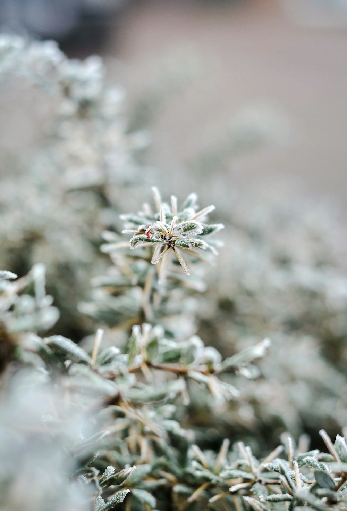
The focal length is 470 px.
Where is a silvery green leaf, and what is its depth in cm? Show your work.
Location: (245, 356)
Opposite edges: (219, 370), (270, 343)
Apparent size = sqrt((270 - 219)^2 + (370 - 343)^2) = 58 px
Physical size: about 1.6 cm
Depth = focal length * physical size / apparent size = 470 * 1.6 / 58 = 13.0 cm
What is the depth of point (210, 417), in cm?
18.7
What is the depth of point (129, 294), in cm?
16.7
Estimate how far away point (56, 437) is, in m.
0.114
